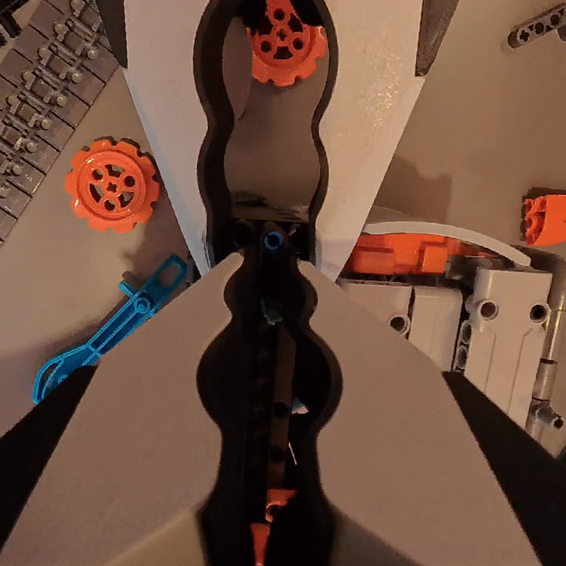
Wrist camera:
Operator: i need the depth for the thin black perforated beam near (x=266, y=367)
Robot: Roughly 0.155 metres from the viewpoint.
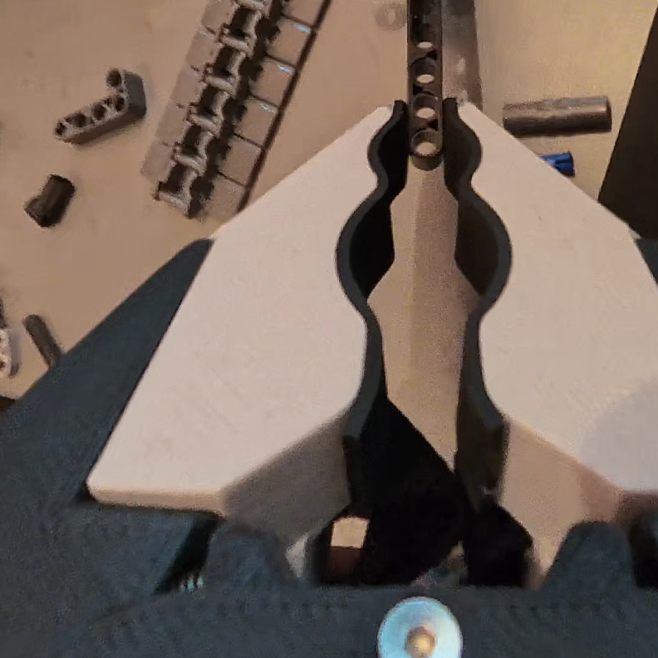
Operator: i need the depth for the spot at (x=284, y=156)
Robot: Roughly 0.184 metres from the viewpoint.
